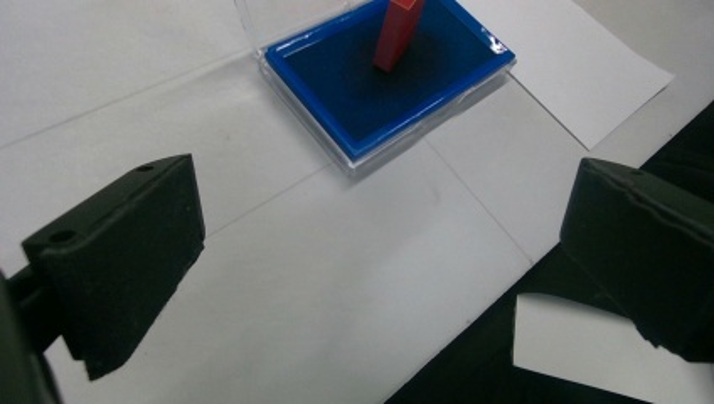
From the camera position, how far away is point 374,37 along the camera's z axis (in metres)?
0.22

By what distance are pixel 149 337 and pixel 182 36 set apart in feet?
0.56

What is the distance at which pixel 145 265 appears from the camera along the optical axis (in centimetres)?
6.9

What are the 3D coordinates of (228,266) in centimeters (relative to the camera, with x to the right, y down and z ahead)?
(-5.9, 3.0, 16.8)

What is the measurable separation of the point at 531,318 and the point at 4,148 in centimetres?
27.0

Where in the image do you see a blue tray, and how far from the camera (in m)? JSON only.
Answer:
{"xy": [354, 93], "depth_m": 0.200}

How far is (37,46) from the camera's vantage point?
7.85 inches

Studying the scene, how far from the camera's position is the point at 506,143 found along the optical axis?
22.0 centimetres

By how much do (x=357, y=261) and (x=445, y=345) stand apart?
5.6 centimetres

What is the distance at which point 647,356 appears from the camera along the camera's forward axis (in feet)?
0.60

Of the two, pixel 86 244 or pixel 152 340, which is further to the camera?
pixel 152 340

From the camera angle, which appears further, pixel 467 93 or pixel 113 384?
pixel 467 93

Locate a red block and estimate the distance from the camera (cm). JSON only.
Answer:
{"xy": [399, 32], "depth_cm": 18.4}

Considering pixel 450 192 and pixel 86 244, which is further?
pixel 450 192

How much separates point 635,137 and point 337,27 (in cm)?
20.5

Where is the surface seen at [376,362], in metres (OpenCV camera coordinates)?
(0.009, 0.071, 0.162)

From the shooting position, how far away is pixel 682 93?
0.858ft

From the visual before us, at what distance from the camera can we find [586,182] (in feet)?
0.26

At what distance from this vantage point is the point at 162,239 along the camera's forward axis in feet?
0.24
